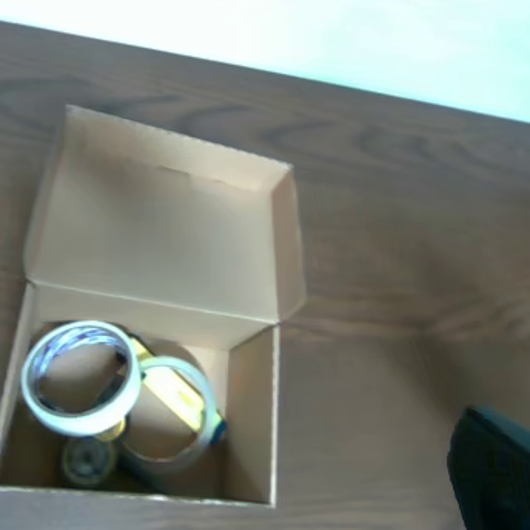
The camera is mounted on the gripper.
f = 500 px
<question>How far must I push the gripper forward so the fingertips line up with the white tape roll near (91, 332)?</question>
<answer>Only counting the approach direction, the white tape roll near (91, 332) is forward of the fingertip plane by 27.7 cm.</answer>
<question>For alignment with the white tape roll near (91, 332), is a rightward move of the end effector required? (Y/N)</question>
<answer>N</answer>
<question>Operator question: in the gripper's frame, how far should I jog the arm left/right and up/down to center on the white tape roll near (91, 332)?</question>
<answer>In the end effector's frame, pointing the fingers straight at the white tape roll near (91, 332) calls for a shift of 10.5 cm left and 17.2 cm down.</answer>
